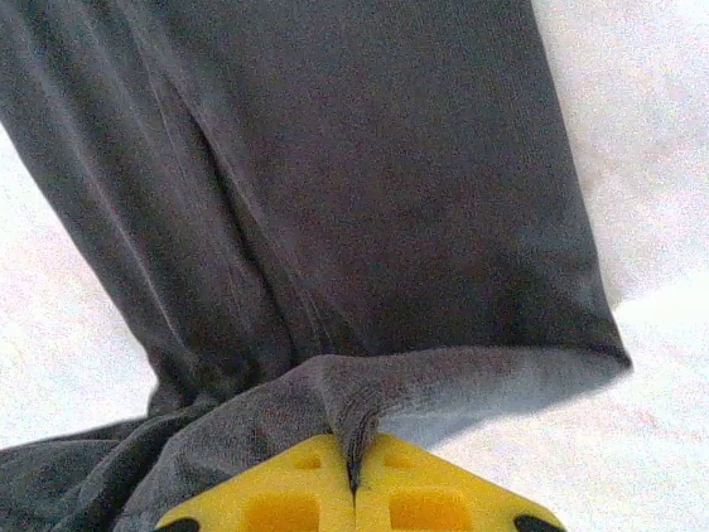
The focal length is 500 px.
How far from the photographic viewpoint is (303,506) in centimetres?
6.9

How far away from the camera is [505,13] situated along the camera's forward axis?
0.478 feet

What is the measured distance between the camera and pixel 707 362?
0.550ft

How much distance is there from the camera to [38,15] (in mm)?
208

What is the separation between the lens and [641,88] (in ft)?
0.471

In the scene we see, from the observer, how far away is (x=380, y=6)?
157 mm

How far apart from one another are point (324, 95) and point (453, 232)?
0.219 ft

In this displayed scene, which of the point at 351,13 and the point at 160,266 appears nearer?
the point at 351,13

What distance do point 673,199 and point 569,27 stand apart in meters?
0.061

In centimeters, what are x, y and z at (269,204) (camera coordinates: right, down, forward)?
(-3.4, -2.5, 19.9)

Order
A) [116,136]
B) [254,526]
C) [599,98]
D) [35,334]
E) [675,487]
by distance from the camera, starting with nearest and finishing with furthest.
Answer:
[254,526]
[599,98]
[675,487]
[116,136]
[35,334]

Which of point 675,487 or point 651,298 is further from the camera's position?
point 675,487

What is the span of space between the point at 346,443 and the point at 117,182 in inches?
7.44

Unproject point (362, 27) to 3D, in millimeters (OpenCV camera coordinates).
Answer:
(3, -78, 162)

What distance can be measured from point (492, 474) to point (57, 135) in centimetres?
25.7

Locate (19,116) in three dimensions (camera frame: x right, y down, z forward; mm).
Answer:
(-160, -72, 233)

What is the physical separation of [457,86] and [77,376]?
30.4 cm

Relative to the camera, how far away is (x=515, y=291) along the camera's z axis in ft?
0.580

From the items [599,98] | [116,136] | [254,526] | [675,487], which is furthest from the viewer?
[116,136]

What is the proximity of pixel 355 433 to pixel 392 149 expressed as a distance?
0.385ft

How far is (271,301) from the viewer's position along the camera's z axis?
0.733ft

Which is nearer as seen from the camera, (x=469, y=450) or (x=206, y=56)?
(x=206, y=56)

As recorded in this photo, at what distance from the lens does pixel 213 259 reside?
0.224 m
